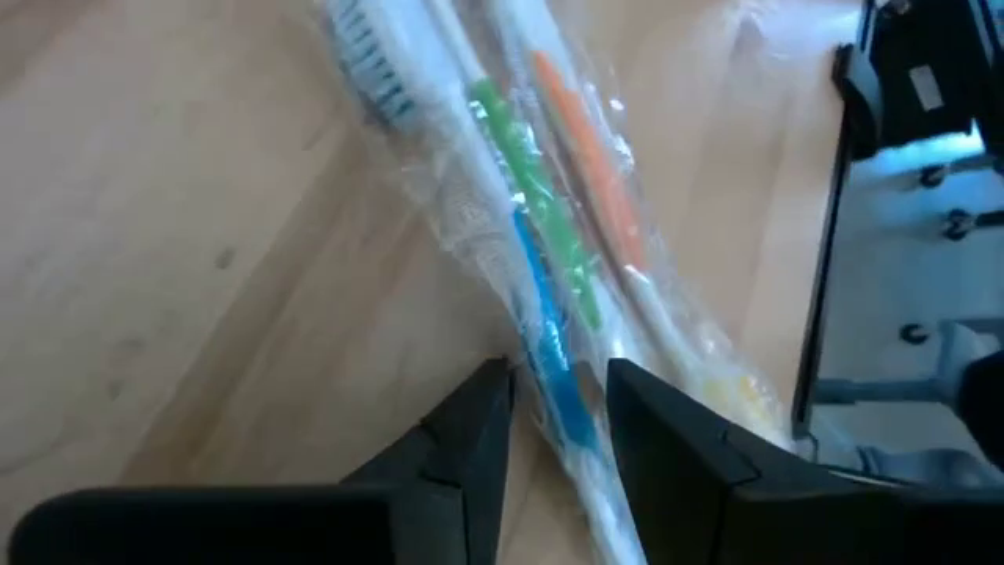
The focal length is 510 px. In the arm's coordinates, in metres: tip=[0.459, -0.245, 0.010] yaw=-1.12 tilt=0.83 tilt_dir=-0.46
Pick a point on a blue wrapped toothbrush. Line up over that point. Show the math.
Blue wrapped toothbrush: pixel (540, 339)
Where the gripper would land: (553, 376)
Error right in the image: about -0.003 m
Error up in the image: about 0.008 m
Image right, in the arm's axes = (cos(yaw), sin(yaw)) = (cos(-1.12), sin(-1.12)) = (0.436, -0.900)
Image up, in the arm's axes = (-sin(yaw), cos(yaw)) = (0.900, 0.436)
Move = error right * image right + error up * image up = -0.003 * (0.436, -0.900) + 0.008 * (0.900, 0.436) = (0.006, 0.006) m
New position = tip + move = (0.459, -0.245) + (0.006, 0.006) = (0.465, -0.239) m
Length of the move = sqrt(0.006^2 + 0.006^2) = 0.008 m
Already lined up (within 0.02 m)? 0.008 < 0.02, so yes
